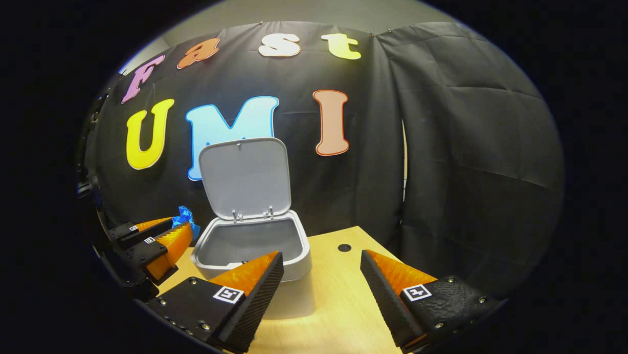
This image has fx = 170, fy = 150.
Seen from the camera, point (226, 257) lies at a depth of 30.8 centimetres.
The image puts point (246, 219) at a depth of 33.8 centimetres.
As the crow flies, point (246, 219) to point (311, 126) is 42.1 centimetres.
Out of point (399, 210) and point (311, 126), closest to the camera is point (311, 126).
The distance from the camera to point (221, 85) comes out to 44.5 centimetres.
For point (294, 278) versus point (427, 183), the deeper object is point (427, 183).
